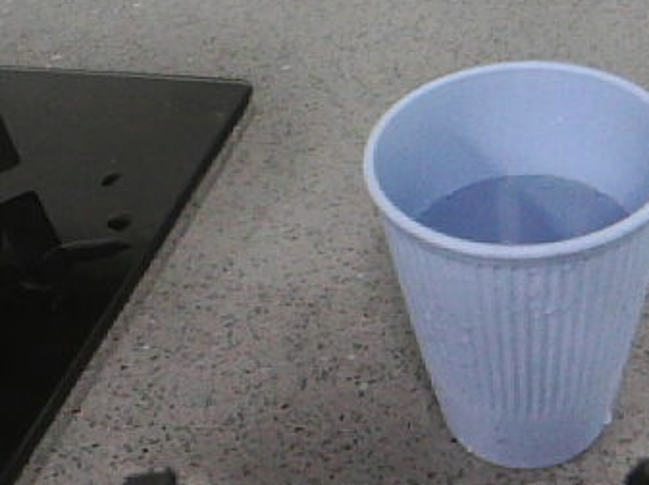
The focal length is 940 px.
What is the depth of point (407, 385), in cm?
32.9
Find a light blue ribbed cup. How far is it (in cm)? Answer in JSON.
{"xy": [522, 326], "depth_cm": 23.5}
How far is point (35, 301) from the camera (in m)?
0.370
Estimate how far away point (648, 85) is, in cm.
44.4
